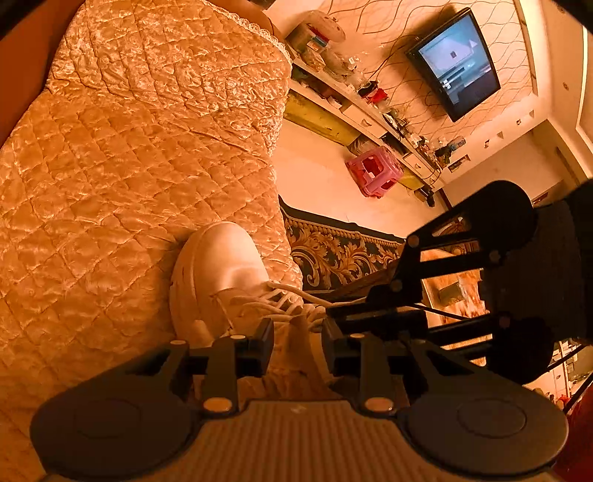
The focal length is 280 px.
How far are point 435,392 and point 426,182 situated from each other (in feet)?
10.21

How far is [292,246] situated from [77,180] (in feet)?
2.84

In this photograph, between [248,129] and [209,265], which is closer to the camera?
[209,265]

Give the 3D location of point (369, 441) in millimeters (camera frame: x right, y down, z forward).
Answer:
(14, 39, 48)

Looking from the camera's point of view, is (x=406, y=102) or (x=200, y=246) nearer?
(x=200, y=246)

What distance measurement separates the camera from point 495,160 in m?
2.94

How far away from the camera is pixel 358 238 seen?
1.46m

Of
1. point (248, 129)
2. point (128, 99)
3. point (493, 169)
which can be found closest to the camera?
point (128, 99)

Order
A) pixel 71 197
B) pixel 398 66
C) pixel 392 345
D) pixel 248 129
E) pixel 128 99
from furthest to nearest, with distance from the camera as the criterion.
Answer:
pixel 398 66
pixel 248 129
pixel 128 99
pixel 71 197
pixel 392 345

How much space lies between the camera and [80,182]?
0.830ft

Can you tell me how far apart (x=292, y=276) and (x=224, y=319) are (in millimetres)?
218

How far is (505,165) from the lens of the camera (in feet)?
9.38

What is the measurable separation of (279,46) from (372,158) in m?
1.38

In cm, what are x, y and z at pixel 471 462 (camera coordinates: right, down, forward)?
(3.5, 4.2, 3.6)

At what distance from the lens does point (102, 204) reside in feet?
0.87

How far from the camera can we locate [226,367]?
76 millimetres

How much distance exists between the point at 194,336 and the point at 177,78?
0.45 metres

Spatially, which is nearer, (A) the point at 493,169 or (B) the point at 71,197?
(B) the point at 71,197

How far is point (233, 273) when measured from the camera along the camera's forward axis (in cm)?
27.5

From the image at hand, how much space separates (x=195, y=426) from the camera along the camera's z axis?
5.1cm

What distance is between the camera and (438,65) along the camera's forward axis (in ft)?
5.06

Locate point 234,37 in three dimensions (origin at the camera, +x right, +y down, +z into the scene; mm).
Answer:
(-138, -457, 421)

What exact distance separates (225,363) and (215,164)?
0.41 metres
